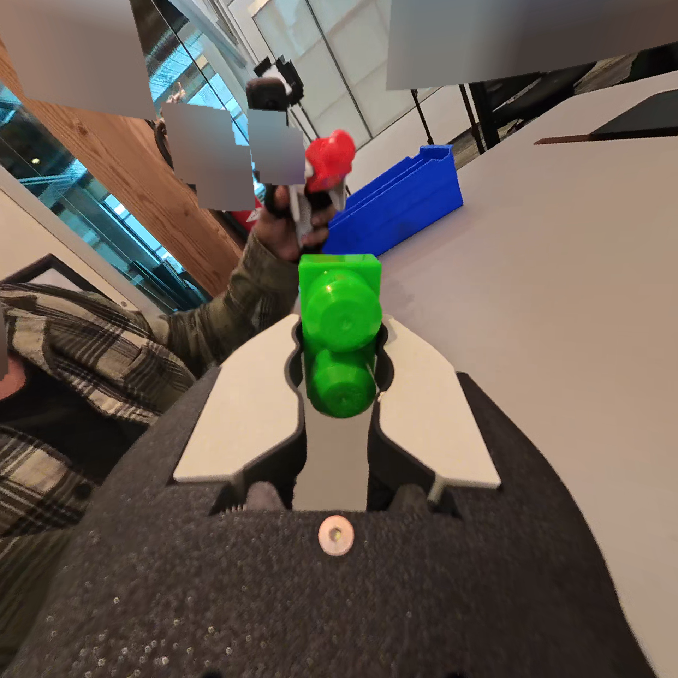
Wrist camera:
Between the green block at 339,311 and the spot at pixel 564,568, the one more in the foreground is the spot at pixel 564,568.
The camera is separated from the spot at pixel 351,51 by 389.6 cm.
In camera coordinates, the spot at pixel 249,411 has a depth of 7.7 cm.
